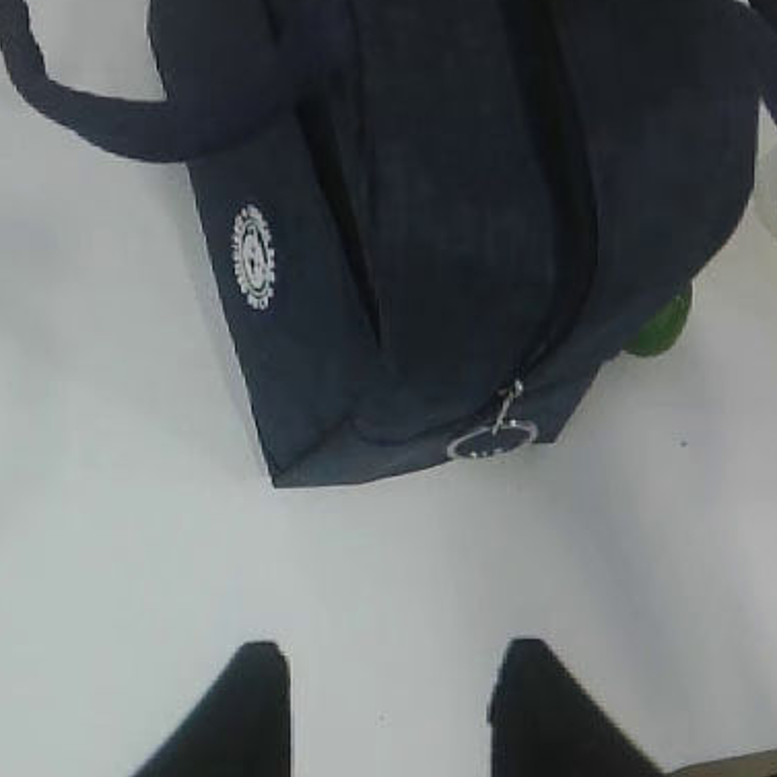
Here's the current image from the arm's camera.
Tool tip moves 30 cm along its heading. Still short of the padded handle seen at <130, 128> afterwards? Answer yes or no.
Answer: No
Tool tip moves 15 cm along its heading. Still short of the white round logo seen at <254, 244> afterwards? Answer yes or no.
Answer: Yes
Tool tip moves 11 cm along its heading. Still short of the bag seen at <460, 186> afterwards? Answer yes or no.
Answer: Yes
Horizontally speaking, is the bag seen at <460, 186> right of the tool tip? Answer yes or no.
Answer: Yes
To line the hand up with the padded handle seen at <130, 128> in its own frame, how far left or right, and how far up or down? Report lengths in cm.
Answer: Left 7.2 cm, up 5.3 cm
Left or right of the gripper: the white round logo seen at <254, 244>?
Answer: Left
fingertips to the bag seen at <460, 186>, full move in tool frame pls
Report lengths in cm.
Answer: Right 1.8 cm, up 4.2 cm, forward 16.0 cm
